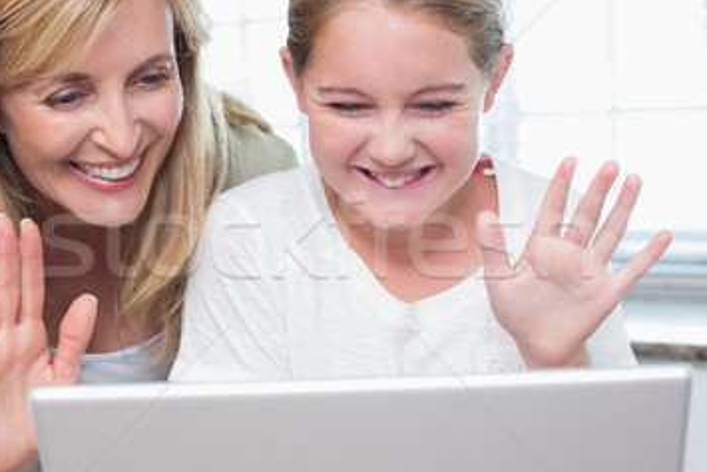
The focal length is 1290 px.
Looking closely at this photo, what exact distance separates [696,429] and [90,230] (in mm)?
1111

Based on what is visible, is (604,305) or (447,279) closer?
(604,305)

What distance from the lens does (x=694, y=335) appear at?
2.17 m

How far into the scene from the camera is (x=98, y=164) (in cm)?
131

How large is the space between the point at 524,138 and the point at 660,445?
2.34m

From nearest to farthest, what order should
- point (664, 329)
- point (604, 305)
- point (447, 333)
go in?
point (604, 305) → point (447, 333) → point (664, 329)

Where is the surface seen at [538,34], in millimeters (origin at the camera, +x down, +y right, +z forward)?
(-451, 415, 2898)

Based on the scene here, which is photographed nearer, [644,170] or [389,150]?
[389,150]

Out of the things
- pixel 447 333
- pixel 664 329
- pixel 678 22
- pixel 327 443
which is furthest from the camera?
pixel 678 22

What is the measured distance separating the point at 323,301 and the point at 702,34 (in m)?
1.65

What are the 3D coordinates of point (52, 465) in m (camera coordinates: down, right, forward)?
(0.13, -0.17, 0.70)

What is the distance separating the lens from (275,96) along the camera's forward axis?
3414 mm

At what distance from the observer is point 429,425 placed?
27.3 inches

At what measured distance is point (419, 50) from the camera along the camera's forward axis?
1254 mm

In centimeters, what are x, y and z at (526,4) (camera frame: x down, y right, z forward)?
(-52, 39, 293)

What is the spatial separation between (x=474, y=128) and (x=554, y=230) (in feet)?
0.64

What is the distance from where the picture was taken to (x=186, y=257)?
1.40m

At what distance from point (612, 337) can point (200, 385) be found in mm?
664

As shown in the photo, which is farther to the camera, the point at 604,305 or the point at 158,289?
the point at 158,289

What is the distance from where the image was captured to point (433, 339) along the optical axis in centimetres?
133

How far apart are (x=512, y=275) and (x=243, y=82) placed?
2399mm

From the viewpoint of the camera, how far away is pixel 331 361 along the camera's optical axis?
1.35 meters

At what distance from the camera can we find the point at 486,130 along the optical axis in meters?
3.04
